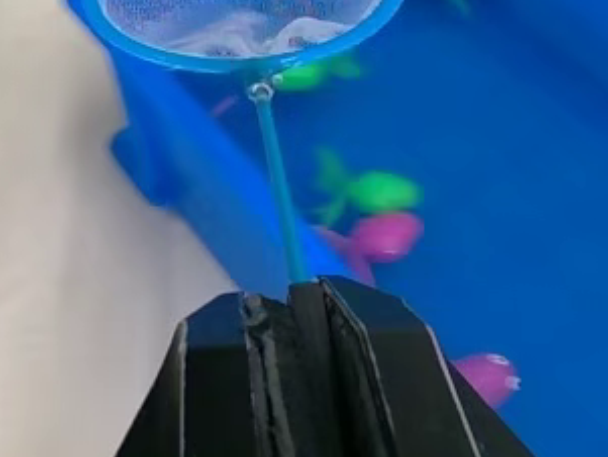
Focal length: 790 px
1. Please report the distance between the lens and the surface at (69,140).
That's 12.1 in.
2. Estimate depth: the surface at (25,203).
11.5 in, roughly.
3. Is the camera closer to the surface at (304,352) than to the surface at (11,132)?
yes
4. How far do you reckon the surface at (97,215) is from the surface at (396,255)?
roughly 4.4 in
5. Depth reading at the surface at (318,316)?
About 3.2 in from the camera.
